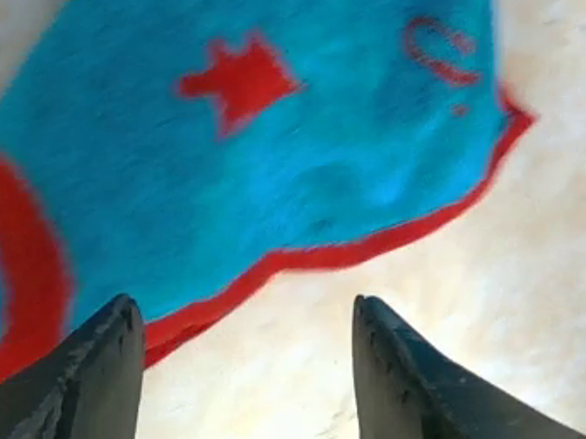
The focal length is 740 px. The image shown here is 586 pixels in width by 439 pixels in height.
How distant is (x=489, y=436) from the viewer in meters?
0.082

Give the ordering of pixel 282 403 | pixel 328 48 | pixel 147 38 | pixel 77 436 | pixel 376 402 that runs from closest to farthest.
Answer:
pixel 77 436 → pixel 376 402 → pixel 147 38 → pixel 328 48 → pixel 282 403

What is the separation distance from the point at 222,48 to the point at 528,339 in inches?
8.76

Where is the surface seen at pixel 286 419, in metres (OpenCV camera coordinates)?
(-0.003, 0.075, 0.276)

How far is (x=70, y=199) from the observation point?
0.561 feet

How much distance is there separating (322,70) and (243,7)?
0.090ft

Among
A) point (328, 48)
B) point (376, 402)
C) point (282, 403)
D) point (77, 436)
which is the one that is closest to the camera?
point (77, 436)

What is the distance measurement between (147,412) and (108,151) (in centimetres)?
10.8

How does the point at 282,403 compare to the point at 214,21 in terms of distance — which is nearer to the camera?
the point at 214,21

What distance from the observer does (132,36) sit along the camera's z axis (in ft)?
0.556

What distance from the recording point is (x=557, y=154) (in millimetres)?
315

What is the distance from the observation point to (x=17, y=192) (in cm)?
16.8

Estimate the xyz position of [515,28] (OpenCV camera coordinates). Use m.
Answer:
(0.083, -0.072, 0.284)

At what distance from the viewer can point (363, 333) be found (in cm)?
13.6

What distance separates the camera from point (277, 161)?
0.648 feet

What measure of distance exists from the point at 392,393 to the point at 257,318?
0.497ft

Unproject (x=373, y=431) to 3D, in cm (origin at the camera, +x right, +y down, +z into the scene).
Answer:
(1.3, 3.5, 12.4)

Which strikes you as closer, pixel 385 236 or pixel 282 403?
pixel 385 236

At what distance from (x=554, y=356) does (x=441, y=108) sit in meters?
0.179

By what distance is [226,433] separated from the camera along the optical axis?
0.864 feet

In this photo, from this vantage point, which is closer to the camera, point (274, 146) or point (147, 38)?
point (147, 38)

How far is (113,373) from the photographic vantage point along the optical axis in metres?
0.112
